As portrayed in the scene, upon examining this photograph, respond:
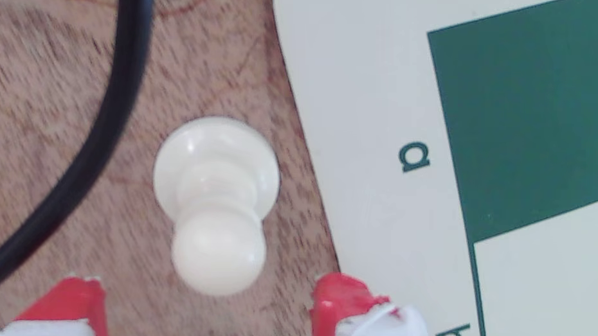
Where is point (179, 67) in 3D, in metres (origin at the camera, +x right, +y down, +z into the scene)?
(-0.017, -0.014, 0.113)

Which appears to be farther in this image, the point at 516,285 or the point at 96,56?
the point at 516,285

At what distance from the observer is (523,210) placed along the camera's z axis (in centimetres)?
12.7

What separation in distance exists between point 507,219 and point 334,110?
3.6 centimetres

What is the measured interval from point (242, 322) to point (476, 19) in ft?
0.205

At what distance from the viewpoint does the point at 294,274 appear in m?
0.128

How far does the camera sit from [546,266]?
13.2 cm

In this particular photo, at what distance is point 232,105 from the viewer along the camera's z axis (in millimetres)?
116

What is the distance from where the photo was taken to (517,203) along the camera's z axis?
127 millimetres

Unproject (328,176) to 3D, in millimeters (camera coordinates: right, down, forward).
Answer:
(5, 1, 121)

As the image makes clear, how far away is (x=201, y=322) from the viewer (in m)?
0.131

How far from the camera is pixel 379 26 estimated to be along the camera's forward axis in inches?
4.43

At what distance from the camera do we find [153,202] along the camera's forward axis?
0.121m

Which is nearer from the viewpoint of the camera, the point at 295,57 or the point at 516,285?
the point at 295,57

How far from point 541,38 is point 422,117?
0.023 meters

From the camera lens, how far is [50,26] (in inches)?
4.29

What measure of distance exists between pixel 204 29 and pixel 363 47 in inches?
0.91

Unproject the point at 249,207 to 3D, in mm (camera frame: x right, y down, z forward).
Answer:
(-7, 5, 108)

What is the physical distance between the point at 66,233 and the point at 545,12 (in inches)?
3.25
